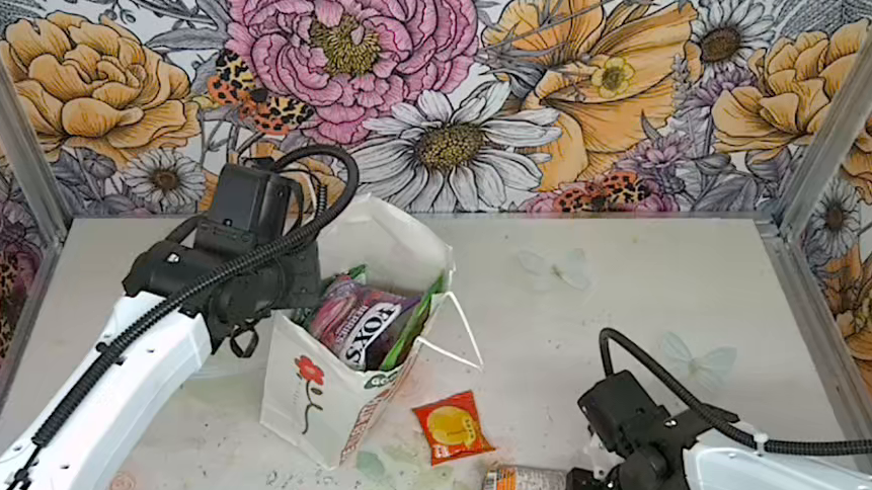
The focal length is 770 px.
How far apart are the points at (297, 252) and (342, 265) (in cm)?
23.4
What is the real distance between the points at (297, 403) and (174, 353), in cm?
35.8
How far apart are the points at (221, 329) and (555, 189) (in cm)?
79.8
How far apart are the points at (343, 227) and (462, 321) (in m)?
0.18
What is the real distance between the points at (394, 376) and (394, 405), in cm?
24.6
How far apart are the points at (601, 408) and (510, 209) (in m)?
0.57
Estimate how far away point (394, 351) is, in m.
0.82
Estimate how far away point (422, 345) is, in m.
0.77
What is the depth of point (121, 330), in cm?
52.6
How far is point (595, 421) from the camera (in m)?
0.77
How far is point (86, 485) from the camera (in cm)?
46.4
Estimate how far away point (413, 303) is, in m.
0.85
